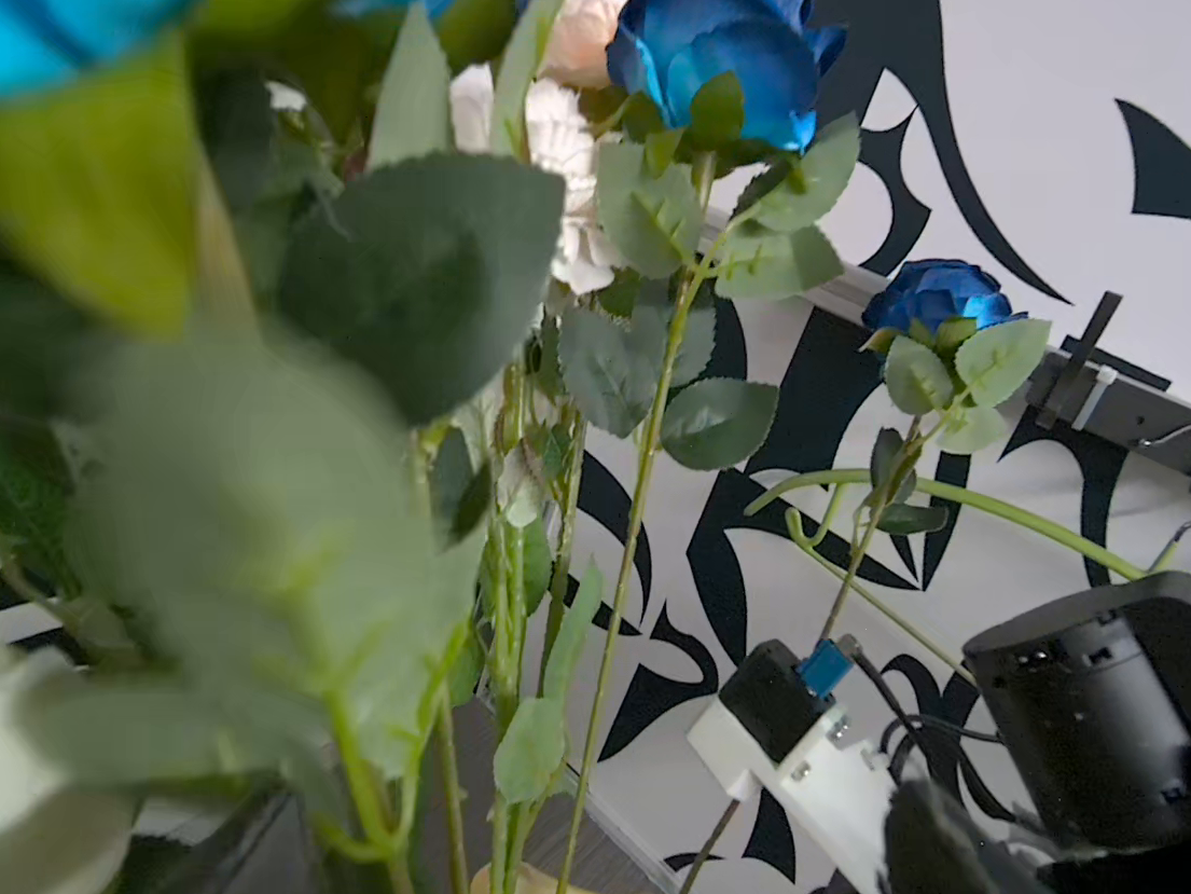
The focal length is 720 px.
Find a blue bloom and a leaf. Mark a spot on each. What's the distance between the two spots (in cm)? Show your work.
Blue bloom: pixel (940, 289), depth ≈ 35.8 cm
Leaf: pixel (717, 420), depth ≈ 24.2 cm
Gap across the image ≈ 14.5 cm
Depth gap = 35.8 − 24.2 = 11.6 cm
Straight-line distance = √(gap across the image² + depth gap²) = √(14.5² + 11.6²) = 18.6 cm
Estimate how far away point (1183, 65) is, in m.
0.393
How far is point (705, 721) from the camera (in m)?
0.269
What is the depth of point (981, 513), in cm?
47.4
